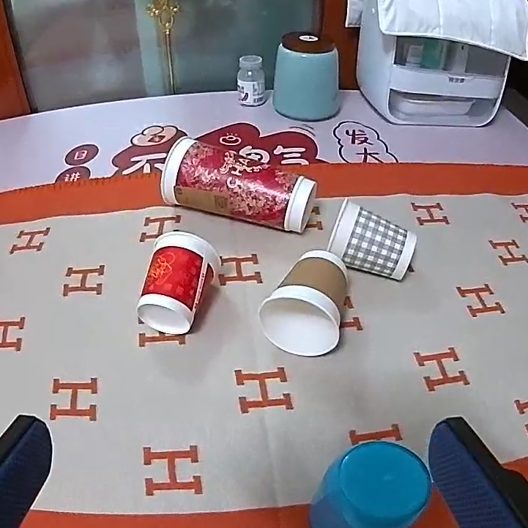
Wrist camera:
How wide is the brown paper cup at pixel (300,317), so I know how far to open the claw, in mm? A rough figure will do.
65
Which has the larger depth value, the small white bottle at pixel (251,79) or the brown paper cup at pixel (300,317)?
small white bottle
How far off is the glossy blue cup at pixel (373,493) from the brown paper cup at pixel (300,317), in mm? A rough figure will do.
194
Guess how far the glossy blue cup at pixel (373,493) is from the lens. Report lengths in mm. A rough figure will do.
243
